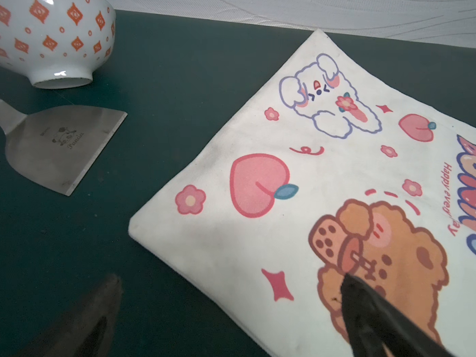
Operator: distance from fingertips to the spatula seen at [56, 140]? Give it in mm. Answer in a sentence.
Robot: The spatula seen at [56, 140] is located 186 mm from the end effector's fingertips.
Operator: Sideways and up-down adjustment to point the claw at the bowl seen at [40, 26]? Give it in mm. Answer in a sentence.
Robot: For a straight-on approach to the bowl seen at [40, 26], shift the end effector 142 mm left and 95 mm up.
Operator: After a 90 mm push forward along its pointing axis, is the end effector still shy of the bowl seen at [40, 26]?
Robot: yep
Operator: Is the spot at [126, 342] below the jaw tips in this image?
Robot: Yep.
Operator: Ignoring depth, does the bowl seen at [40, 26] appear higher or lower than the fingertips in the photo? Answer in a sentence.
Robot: The bowl seen at [40, 26] is higher in the photo.
